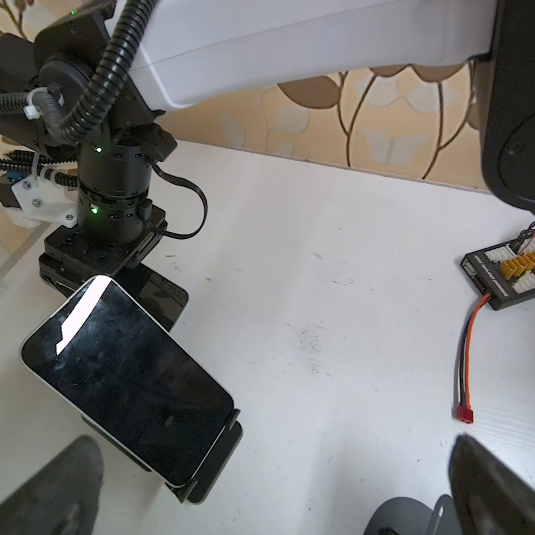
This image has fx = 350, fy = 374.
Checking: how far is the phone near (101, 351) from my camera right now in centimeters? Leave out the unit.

23.7

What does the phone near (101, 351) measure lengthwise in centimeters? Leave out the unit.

14.5

